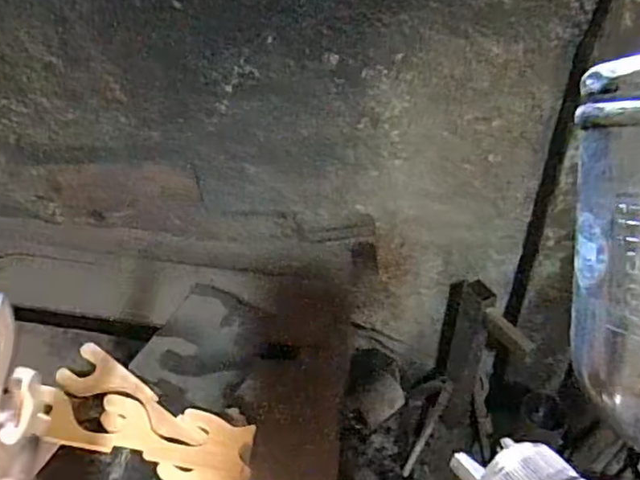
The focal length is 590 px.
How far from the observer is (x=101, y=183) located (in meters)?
1.274

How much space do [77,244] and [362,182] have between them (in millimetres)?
640

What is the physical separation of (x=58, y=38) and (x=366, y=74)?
59.4 centimetres

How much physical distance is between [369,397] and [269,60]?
0.886 metres

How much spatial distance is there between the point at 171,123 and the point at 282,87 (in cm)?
24.8

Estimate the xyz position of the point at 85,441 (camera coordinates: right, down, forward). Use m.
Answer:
(-0.292, 0.250, 0.740)

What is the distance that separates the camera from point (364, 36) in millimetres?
1047

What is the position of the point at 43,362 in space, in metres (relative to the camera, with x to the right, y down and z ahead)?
(-0.493, 0.217, 1.054)

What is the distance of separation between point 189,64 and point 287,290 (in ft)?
1.810

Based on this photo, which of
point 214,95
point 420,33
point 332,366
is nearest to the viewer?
point 420,33

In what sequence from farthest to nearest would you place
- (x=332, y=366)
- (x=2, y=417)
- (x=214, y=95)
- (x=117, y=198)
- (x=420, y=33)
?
(x=332, y=366) > (x=117, y=198) > (x=214, y=95) > (x=420, y=33) > (x=2, y=417)

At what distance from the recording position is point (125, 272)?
1291 millimetres

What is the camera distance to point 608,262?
0.182 metres

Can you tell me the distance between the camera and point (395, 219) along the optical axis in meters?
1.347

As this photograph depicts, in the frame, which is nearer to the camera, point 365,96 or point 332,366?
point 365,96

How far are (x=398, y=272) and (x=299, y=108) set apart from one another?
50.4cm

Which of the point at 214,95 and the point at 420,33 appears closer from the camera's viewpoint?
the point at 420,33

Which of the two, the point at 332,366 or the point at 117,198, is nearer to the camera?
the point at 117,198

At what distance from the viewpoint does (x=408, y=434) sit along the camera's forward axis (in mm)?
1563

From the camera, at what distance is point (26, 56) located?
3.796 feet

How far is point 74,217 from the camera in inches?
51.01

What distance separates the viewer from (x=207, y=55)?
3.695 feet

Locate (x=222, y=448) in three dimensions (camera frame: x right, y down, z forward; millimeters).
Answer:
(-122, 259, 741)
